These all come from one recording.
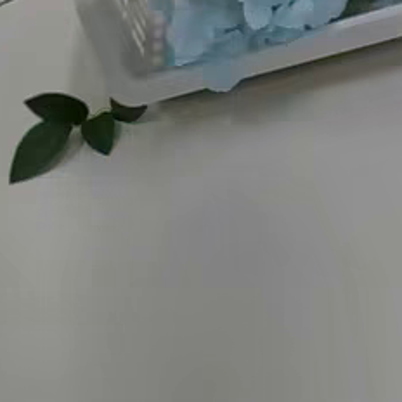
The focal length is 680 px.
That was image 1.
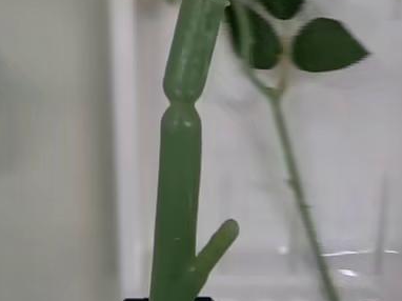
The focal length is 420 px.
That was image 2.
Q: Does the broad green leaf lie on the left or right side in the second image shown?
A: Right.
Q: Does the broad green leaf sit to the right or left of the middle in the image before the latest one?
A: Left.
